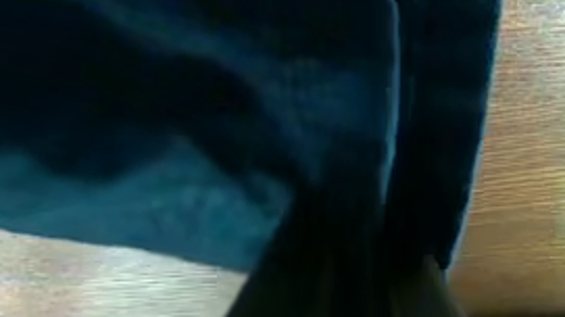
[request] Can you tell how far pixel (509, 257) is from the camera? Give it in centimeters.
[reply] 19.0
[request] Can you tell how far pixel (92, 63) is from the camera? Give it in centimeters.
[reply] 14.1
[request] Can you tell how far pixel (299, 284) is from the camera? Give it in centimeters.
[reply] 7.1
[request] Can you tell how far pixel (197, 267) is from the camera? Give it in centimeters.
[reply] 21.0
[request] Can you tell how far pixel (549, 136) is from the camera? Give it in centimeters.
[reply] 14.9
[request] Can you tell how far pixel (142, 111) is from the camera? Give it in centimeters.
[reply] 14.9
